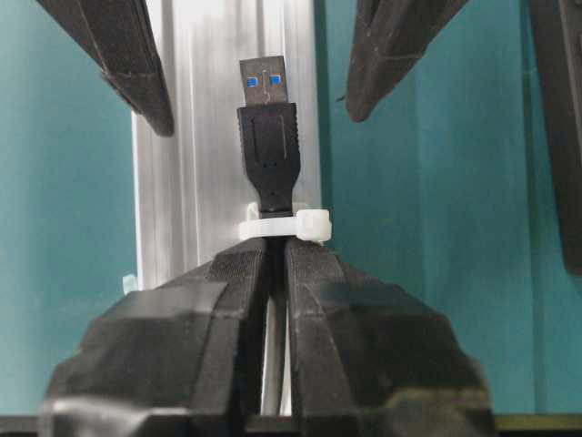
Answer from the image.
1. which is deeper point [35, 63] or the plug at [268, 137]
point [35, 63]
2. does the camera sit more than 10 centimetres from point [19, 135]
Yes
3. Depth check: is point [475, 119] in front of point [130, 24] from the camera's point of view?
No
4. How far is point [35, 63] to the plug at [268, 137] (centimeters)? No need to be exact. Number only.
11
5. How far back from the lens is point [434, 230] (centimeters)? No need to be exact. Number only.
23
6. What's the depth to point [486, 316] (centimeters)? No need to be exact. Number only.
23
